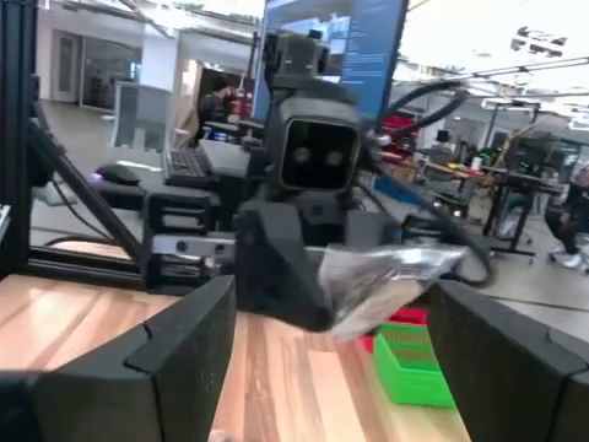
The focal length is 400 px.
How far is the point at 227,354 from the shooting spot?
0.097 m

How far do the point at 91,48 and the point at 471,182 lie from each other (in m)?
4.480

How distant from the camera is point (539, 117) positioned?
454.0cm

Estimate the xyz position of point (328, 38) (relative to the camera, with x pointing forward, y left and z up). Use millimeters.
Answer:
(1016, -86, 466)

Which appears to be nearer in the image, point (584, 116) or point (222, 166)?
point (222, 166)

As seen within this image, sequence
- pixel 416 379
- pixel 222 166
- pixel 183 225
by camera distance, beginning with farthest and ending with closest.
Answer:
pixel 222 166 > pixel 416 379 > pixel 183 225

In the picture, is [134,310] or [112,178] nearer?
[134,310]

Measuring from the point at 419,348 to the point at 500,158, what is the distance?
4.634 meters

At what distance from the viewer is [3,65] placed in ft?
1.706

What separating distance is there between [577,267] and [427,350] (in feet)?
16.853

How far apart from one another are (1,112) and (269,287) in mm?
544

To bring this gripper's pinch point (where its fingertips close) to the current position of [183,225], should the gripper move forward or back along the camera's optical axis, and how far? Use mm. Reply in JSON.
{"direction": "forward", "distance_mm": 115}

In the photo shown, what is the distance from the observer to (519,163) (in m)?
4.531

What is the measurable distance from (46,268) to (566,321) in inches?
148.42

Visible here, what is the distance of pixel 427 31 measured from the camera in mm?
4353

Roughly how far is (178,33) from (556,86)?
164.53 inches

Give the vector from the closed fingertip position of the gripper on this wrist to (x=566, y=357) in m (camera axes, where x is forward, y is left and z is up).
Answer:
(-0.046, -0.033, -0.003)

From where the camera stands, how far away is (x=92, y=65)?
13.523ft

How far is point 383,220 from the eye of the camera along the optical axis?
216mm

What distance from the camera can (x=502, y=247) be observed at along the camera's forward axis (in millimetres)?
4754

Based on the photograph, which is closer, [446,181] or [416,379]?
[416,379]

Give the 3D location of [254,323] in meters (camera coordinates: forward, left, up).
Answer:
(0.609, 0.061, -0.157)

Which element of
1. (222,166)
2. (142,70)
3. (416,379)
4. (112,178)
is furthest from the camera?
(142,70)

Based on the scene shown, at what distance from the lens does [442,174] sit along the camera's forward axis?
490.0cm

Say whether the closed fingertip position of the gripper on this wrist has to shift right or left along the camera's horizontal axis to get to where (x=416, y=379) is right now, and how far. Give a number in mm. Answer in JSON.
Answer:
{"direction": "right", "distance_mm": 136}

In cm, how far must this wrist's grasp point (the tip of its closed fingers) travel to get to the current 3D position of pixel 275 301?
8.6

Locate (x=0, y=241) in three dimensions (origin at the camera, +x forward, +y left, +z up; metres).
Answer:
(0.582, 0.434, -0.030)
